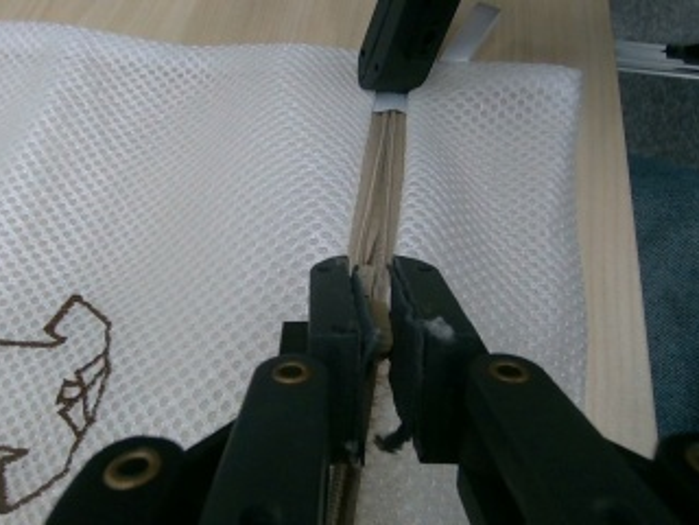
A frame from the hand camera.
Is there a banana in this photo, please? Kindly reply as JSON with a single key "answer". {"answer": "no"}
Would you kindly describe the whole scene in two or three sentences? A white mesh fabric item with a tan zipper and a brown line drawing lies on a light wooden tabletop. The black jaws of a gripper are at the zipper in the foreground, while another black tool holds its far end. Dark grey and blue surfaces are visible beyond the table's right edge.
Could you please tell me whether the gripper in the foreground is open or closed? The gripper's jaws are nearly closed, with a small part of the item between them.
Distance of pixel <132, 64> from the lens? 7.8 inches
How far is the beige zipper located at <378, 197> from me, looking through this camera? 6.6 inches
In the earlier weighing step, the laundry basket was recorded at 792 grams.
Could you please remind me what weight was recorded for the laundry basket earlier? 792 grams
